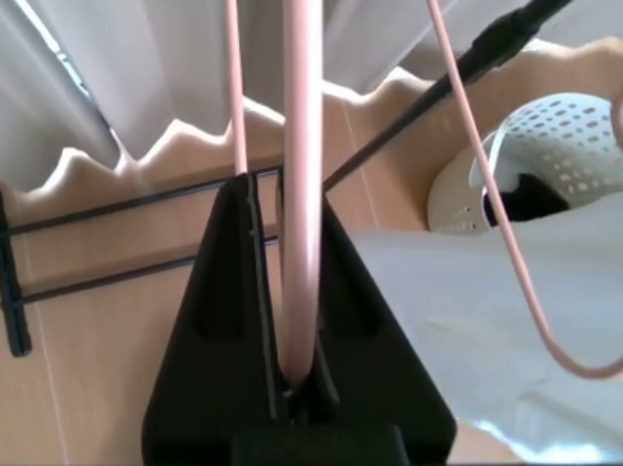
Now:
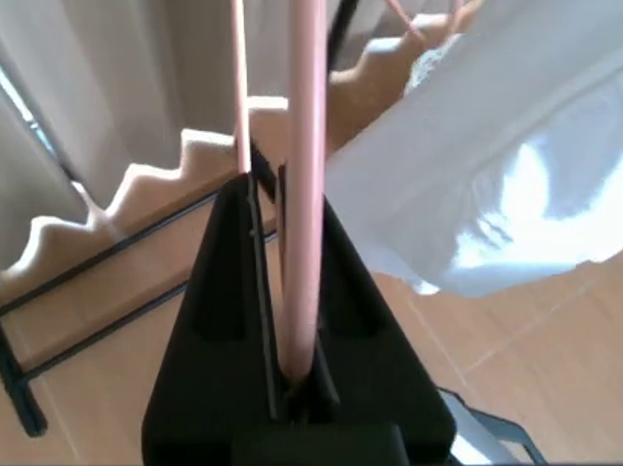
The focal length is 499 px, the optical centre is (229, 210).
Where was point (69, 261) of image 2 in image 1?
[90, 200]
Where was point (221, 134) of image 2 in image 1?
[275, 112]
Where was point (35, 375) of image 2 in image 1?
[32, 300]
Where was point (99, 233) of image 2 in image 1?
[126, 181]
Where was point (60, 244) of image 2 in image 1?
[85, 180]
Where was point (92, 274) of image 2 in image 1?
[108, 220]
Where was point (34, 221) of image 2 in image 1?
[64, 151]
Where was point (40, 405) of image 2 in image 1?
[29, 328]
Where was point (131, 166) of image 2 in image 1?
[175, 123]
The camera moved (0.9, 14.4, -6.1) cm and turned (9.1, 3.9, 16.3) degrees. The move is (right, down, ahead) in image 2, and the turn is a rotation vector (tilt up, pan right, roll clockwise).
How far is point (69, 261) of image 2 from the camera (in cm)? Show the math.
Match in image 1: (90, 200)
Lens distortion: small
Without the rotation = (90, 200) rotated by (-9.1, -3.9, -16.3) degrees = (65, 325)
Shift in y = 325 - 261 = 64 px
Pixels from centre = 325 - 210 = 115 px
Depth = (focal length · move down - pixels from centre · move ahead) / shift = (499 · 14.4 - 115 · (-6.1)) / 64 = (7185.6 - (-701.5)) / 64 = 7887.1 / 64 = 123.2 cm
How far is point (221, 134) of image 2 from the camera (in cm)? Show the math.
Match in image 1: (275, 112)
Lens distortion: small
Without the rotation = (275, 112) rotated by (-9.1, -3.9, -16.3) degrees = (223, 188)
Shift in y = 188 - 134 = 54 px
Pixels from centre = 188 - 210 = -22 px
Depth = (focal length · move down - pixels from centre · move ahead) / shift = (499 · 14.4 - (-22) · (-6.1)) / 54 = (7185.6 - 134.2) / 54 = 7051.4 / 54 = 130.6 cm
